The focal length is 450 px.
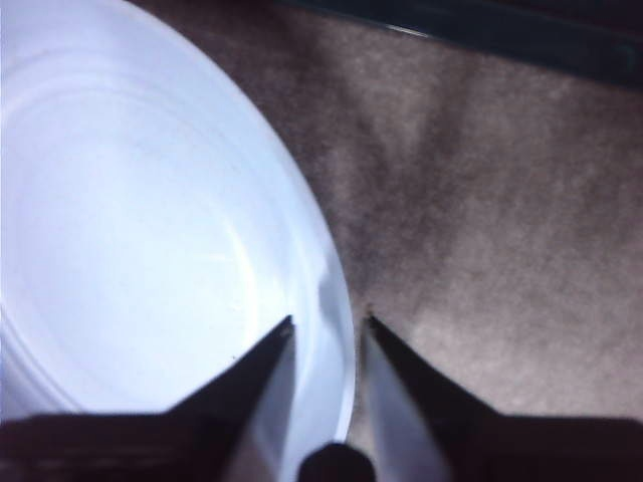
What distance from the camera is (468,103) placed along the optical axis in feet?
0.382

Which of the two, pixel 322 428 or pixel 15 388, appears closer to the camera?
pixel 322 428

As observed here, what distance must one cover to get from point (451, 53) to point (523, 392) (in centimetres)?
9.8

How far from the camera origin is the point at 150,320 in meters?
0.169

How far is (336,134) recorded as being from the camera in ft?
0.428

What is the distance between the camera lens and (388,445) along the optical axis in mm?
102

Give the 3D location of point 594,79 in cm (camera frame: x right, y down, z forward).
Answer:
(6.0, -3.7, 10.4)

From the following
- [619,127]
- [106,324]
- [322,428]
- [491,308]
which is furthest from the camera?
[106,324]

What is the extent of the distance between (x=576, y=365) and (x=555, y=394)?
1.1cm

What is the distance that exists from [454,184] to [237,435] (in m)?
0.084

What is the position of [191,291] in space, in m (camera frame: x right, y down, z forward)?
(-0.049, 0.018, 0.160)

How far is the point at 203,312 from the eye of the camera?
16.1cm

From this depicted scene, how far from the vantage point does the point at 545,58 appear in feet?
0.345

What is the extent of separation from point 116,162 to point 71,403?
0.113 m

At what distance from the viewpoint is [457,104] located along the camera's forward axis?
11.7cm

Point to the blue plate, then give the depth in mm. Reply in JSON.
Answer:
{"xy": [152, 222], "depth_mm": 156}

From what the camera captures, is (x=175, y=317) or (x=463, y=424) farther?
(x=175, y=317)

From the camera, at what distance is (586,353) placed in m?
0.126
